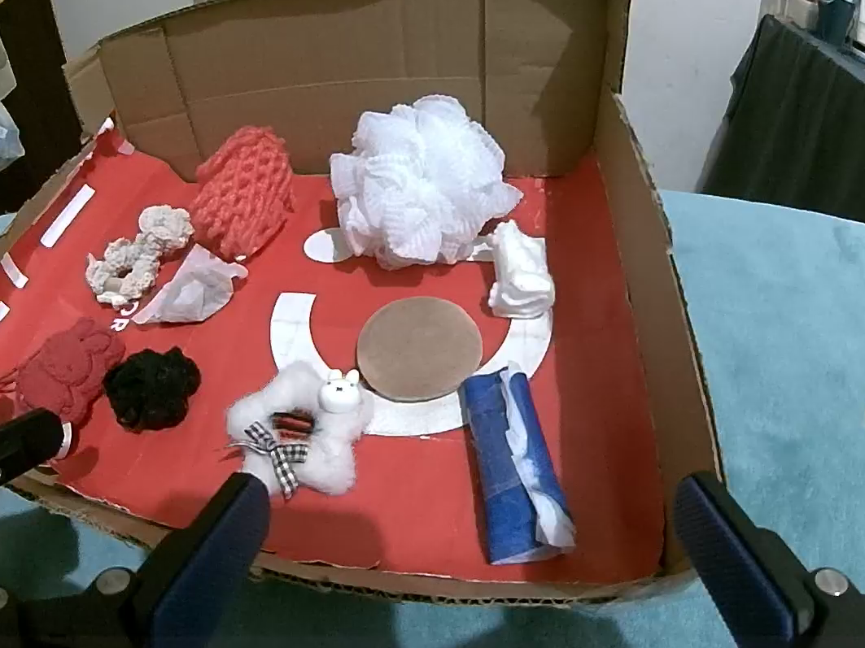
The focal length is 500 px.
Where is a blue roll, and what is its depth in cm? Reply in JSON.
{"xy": [530, 524], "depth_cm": 15.6}
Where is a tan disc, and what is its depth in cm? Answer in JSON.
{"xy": [417, 348], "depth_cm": 21.4}
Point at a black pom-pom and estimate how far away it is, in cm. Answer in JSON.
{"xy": [150, 389], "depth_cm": 17.5}
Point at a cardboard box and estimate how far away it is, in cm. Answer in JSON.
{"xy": [530, 47], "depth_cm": 24.8}
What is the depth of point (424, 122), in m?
0.231
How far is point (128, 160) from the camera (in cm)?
29.7
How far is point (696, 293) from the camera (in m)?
0.251
